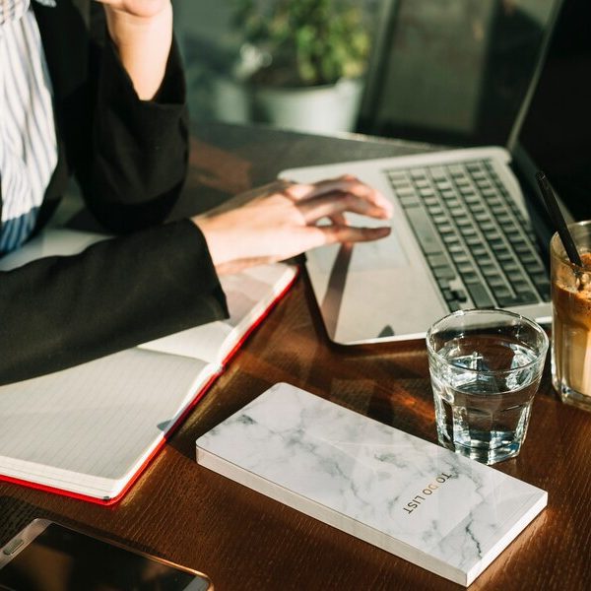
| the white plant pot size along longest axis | 24 cm |
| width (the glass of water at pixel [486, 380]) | 7 cm |
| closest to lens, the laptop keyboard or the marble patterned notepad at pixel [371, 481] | the marble patterned notepad |
